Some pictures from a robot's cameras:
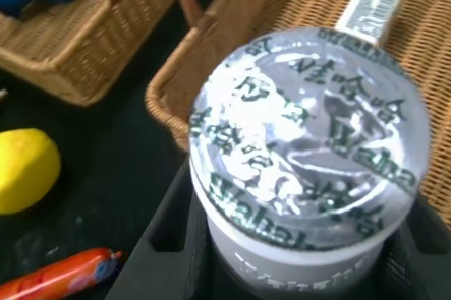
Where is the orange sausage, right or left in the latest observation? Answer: left
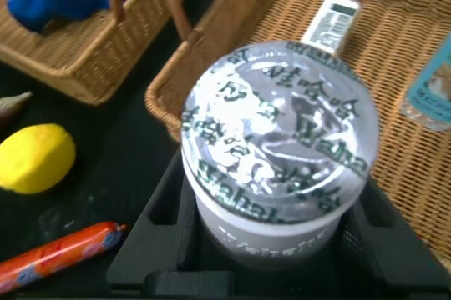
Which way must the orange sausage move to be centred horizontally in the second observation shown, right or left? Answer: right
